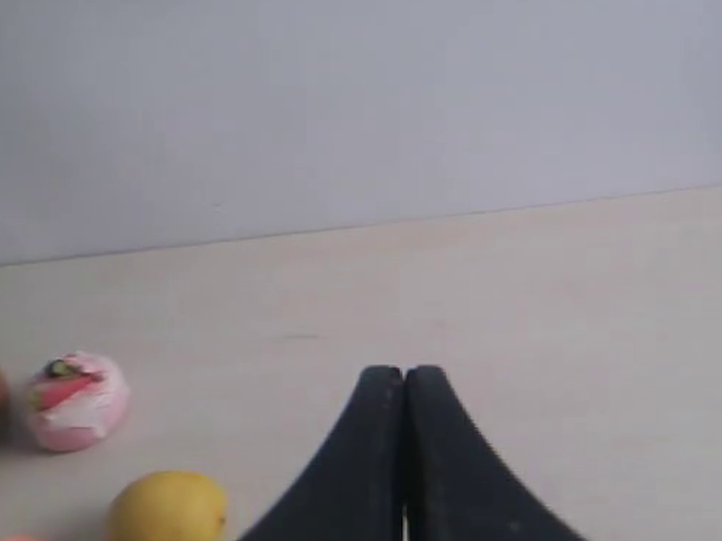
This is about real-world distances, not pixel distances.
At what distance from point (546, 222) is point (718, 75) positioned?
19.7 cm

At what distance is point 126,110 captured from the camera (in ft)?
1.979

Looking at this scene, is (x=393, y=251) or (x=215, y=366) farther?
(x=393, y=251)

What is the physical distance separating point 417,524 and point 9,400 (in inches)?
21.13

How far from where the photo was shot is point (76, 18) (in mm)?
547

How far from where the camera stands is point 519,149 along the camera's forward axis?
65.3 cm

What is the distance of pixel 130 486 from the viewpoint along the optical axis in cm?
45.0

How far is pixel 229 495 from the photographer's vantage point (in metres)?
0.497

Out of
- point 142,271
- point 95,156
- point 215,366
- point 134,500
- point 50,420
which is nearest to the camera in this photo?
point 134,500

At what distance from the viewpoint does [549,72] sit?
599 mm

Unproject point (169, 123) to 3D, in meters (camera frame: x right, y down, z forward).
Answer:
(-0.162, -0.125, 0.614)

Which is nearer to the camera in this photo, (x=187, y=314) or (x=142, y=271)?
(x=187, y=314)

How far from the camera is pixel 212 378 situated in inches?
22.69

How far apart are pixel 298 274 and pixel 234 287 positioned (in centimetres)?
5.8

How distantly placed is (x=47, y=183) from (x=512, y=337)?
424 mm

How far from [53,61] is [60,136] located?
0.069 meters

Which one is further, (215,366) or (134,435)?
(215,366)

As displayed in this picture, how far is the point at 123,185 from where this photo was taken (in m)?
0.655

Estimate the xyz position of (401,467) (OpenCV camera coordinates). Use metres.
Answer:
(0.006, 0.026, 0.098)

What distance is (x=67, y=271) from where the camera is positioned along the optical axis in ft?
2.276

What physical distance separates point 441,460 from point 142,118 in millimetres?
576

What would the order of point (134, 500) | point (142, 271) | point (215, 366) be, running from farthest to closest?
point (142, 271)
point (215, 366)
point (134, 500)

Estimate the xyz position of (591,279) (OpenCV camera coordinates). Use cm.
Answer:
(20.0, 0.8, 61.6)
